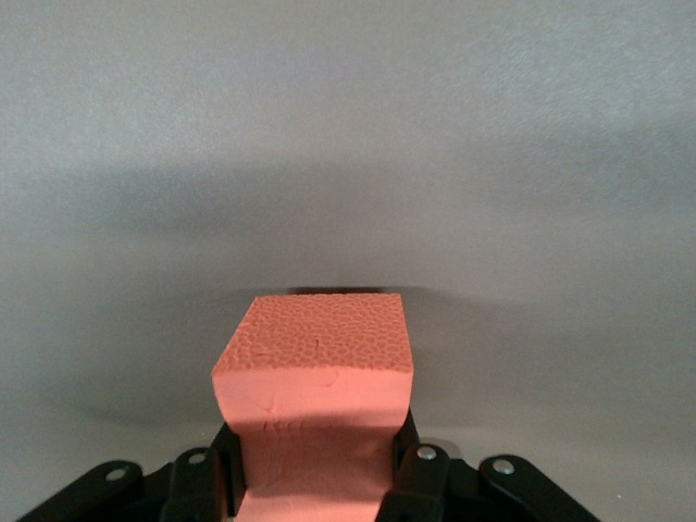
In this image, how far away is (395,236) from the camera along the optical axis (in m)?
0.185

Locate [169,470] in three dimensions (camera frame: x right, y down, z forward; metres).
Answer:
(-0.051, 0.058, 0.117)

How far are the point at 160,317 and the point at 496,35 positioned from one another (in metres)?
0.191

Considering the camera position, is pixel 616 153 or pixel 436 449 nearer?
pixel 436 449

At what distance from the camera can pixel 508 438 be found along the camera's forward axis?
0.681 feet

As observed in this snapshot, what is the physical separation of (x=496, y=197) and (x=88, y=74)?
0.177 m

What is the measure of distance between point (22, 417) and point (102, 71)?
0.633ft

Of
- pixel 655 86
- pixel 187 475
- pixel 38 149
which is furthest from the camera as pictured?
pixel 38 149

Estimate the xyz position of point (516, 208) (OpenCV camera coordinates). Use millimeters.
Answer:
(69, -23, 176)

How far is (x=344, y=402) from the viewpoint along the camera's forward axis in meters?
0.123

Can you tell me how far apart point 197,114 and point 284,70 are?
0.133 feet

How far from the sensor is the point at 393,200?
0.180m

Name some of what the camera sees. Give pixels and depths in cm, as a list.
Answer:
- orange block [317,381]: 12.2 cm

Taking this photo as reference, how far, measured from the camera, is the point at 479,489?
10.6cm

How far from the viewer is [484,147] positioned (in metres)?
0.171

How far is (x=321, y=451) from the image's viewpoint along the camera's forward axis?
12.9 centimetres

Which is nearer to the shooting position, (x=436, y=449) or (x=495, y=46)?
(x=436, y=449)

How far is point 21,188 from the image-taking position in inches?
7.53
